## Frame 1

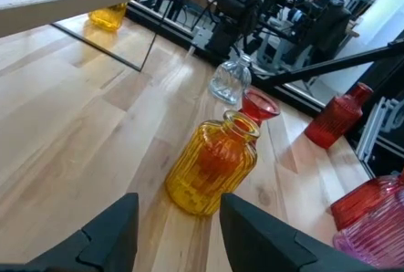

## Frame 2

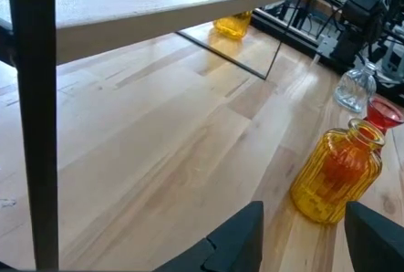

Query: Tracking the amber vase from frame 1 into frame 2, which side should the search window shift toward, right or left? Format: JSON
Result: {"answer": "right"}
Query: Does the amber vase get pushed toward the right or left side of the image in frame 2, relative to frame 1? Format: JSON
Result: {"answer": "right"}
